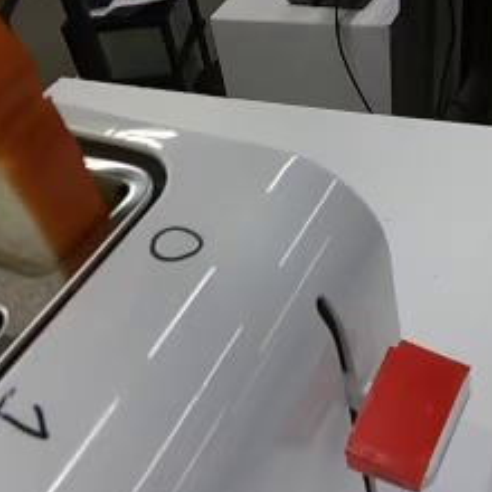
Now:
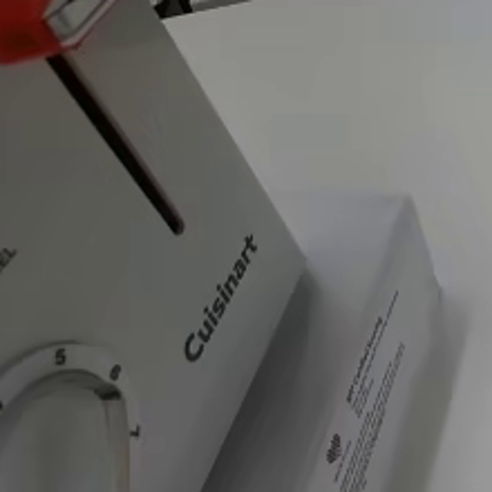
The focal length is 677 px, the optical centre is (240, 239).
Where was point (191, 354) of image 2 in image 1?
out of view
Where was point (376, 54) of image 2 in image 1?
[445, 217]
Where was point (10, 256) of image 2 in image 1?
out of view
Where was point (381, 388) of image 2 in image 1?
out of view
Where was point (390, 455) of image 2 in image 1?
out of view
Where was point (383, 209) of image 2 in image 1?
[486, 439]
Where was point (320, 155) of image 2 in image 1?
hidden
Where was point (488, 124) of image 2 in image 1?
out of view
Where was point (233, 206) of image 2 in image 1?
hidden
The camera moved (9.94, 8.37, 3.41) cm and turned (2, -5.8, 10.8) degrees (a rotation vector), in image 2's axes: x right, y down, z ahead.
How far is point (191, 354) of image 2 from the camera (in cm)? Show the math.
Match in image 1: out of view, so can't triangulate
Depth by eye ≈ 18.2 cm
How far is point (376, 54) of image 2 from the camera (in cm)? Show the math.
Match in image 1: (445, 217)
Lens distortion: small
Without the rotation = (445, 217) rotated by (-2, 5.8, -10.8) degrees = (516, 194)
Shift in x = 516 - 376 = 140 px
Pixels from centre = 516 - 240 = 276 px
Depth = (focal length · move right - pixels from centre · move ahead) / shift = (677 · 9.94 - 276 · 3.41) / 140 = (6729.38 - 941.16) / 140 = 5788.22 / 140 = 41.3 cm
